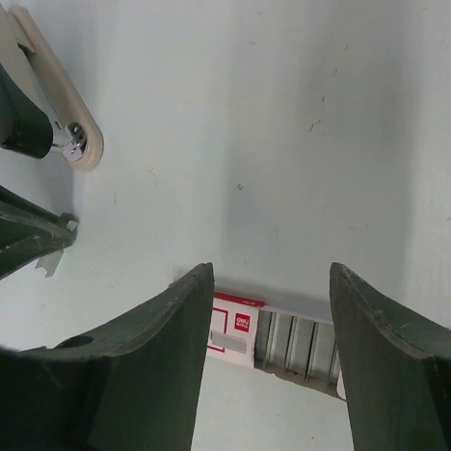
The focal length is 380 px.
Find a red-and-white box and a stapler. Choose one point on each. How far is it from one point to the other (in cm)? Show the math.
Red-and-white box: pixel (233, 329), depth: about 22.5 cm
Stapler: pixel (39, 116), depth: about 23.9 cm
Gap across the image: about 18.3 cm
Depth gap = 23.9 - 22.5 = 1.4 cm
Distance = sqrt(gap across the image^2 + depth gap^2) = sqrt(18.3^2 + 1.4^2) = 18.4 cm
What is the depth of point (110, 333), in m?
0.08
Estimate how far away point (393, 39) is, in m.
0.19
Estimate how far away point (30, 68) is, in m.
0.27
